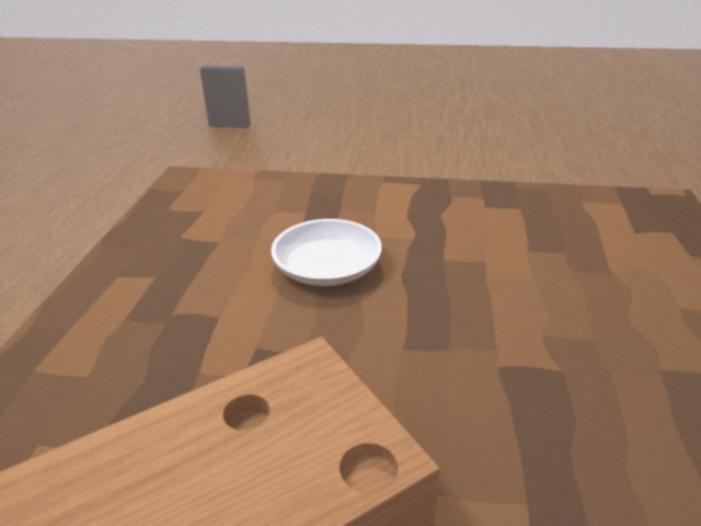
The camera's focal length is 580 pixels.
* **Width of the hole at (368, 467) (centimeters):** 3.1
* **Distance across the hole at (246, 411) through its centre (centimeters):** 2.7
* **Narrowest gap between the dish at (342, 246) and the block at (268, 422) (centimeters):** 10.5
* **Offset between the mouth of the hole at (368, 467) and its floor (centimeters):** 0.9
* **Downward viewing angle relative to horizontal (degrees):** 34
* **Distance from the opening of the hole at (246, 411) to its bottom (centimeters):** 1.4
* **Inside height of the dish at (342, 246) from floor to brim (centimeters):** 1.5
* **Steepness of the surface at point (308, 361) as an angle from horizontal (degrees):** 0
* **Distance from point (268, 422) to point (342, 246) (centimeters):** 25.9
